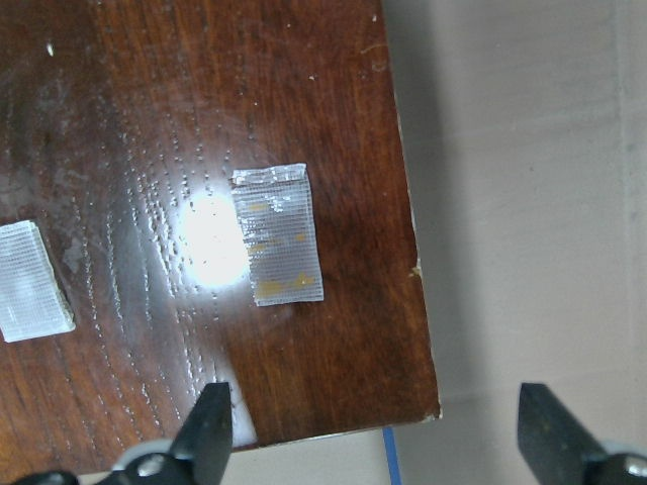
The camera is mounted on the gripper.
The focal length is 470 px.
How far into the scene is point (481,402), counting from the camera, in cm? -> Roughly 45.7 cm.
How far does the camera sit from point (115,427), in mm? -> Roughly 231 mm.
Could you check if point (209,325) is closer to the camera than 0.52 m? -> Yes.
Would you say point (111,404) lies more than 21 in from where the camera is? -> No.
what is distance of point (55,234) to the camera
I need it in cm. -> 20.8 cm.
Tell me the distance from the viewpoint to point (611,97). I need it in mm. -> Roughly 384 mm.
